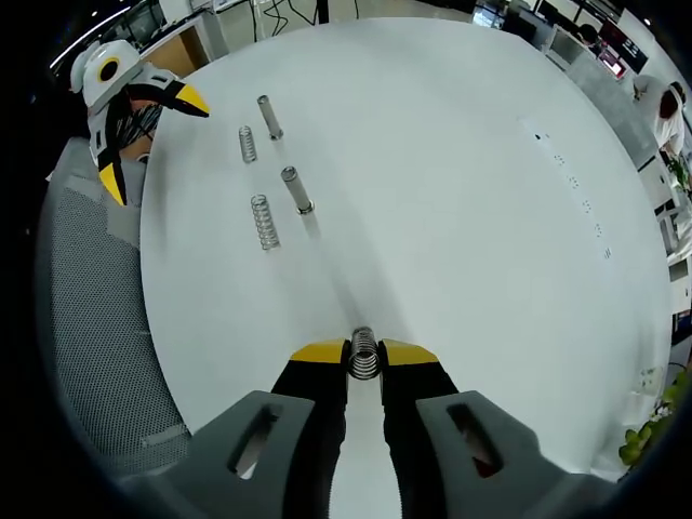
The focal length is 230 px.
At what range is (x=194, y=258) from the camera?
192mm

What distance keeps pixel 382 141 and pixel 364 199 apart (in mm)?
81

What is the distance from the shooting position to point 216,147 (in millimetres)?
238

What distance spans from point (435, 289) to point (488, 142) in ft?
0.71

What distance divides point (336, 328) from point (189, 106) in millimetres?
249

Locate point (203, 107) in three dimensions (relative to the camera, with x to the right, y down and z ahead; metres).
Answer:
(-0.146, -0.137, 0.155)

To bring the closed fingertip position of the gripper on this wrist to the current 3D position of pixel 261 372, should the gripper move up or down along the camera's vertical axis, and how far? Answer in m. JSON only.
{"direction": "down", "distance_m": 0.043}

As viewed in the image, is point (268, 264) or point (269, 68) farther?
point (269, 68)

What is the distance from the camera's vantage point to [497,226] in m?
0.20

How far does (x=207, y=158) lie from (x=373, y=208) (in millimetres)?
222

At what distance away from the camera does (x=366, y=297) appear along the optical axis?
0.594 ft

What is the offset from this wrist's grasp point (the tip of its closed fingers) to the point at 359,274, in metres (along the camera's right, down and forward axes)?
(0.001, -0.040, 0.062)

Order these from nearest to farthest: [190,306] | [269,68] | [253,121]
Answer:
[190,306] → [253,121] → [269,68]

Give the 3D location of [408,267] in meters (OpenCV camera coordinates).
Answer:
(0.046, 0.017, 0.189)

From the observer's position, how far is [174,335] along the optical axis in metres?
0.17

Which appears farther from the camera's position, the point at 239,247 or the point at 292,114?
the point at 292,114

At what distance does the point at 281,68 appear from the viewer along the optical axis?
0.976 ft

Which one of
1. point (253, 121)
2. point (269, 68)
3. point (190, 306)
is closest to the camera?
point (190, 306)

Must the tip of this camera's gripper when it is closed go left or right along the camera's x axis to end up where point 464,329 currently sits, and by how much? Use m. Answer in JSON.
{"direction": "right", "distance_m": 0.091}

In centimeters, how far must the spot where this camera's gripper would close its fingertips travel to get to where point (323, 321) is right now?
5.7

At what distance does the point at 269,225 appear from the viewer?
201 mm

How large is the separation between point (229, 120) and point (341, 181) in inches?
8.10

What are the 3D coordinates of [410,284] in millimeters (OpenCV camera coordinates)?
(47, 31, 184)

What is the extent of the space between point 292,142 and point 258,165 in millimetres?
47

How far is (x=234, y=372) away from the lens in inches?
6.23

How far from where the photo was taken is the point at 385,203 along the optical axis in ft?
0.68

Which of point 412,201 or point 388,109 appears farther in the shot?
point 388,109
